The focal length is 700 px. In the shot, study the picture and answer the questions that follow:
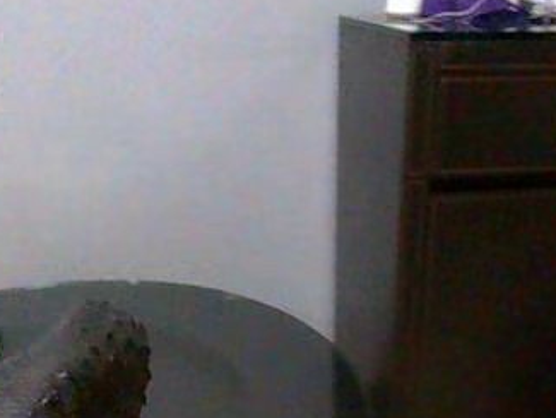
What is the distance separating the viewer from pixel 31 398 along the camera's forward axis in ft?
0.244

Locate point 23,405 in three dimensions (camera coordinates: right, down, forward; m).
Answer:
(-0.027, 0.021, 0.073)

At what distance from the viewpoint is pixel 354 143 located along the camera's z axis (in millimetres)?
1116

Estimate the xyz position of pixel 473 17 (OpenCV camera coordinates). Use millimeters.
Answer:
(272, -263, 971)

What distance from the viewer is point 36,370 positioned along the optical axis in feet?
0.265

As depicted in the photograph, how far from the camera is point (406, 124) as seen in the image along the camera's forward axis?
86.8 centimetres

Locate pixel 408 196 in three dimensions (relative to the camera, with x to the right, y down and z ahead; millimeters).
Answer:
(168, -15, 887)

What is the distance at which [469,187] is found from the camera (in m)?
0.890

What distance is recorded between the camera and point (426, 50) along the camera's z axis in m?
0.840

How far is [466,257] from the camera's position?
2.997 feet

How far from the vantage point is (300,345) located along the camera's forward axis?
94.5cm

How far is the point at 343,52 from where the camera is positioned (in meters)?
1.163
